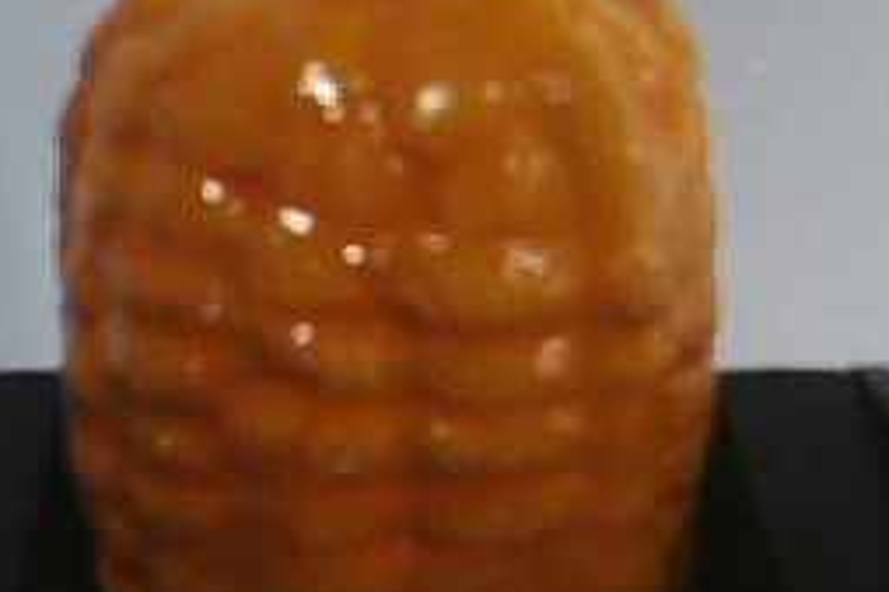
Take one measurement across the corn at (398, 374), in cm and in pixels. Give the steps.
Physical size ≈ 3.8 cm
Edges: (68, 374), (712, 374)
Size in pixels = 712 − 68 = 644 px
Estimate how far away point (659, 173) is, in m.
0.098
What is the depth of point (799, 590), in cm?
9.3
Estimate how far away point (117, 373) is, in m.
0.098
